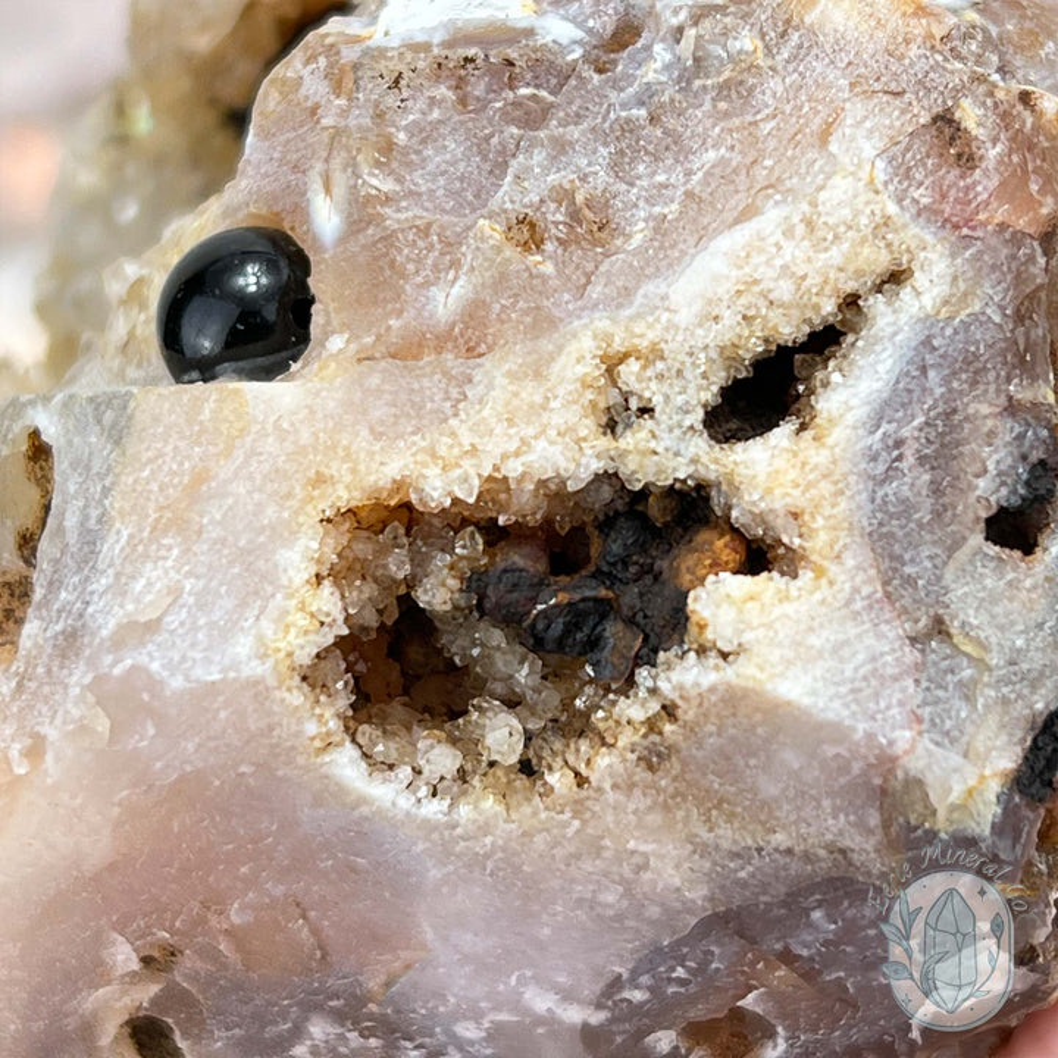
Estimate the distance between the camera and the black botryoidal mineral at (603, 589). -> Around 7.8 cm
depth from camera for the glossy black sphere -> Around 8.0 cm
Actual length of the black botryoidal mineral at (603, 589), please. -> Around 1.1 cm
